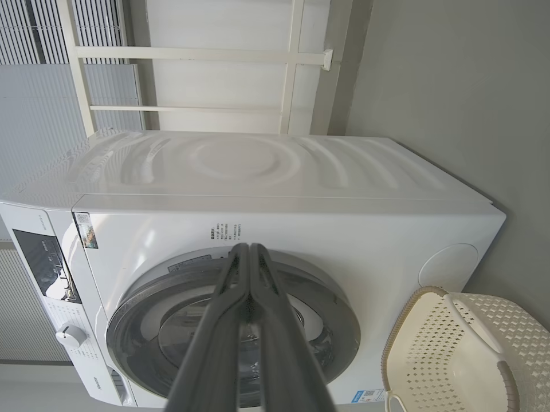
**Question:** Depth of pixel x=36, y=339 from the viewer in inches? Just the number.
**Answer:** 60.5

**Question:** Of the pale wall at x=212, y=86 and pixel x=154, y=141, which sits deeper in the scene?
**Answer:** pale wall at x=212, y=86

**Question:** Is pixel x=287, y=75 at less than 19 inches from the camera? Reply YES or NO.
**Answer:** NO.

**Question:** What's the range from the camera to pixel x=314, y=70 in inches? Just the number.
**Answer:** 41.7

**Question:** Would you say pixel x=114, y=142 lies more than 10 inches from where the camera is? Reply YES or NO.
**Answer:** YES.

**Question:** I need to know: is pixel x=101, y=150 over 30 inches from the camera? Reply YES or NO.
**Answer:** NO.

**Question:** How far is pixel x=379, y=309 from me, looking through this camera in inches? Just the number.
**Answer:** 21.0

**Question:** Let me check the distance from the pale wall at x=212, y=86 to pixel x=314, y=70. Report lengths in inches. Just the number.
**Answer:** 15.3

